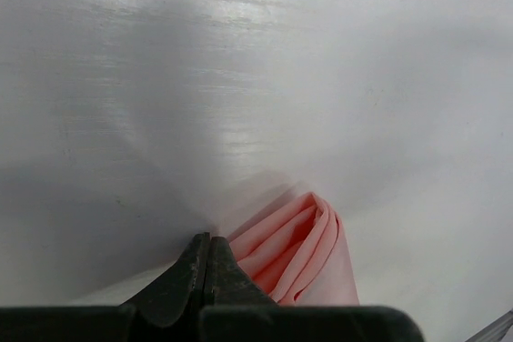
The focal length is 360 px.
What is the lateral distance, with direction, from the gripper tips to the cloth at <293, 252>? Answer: 3.6 cm right
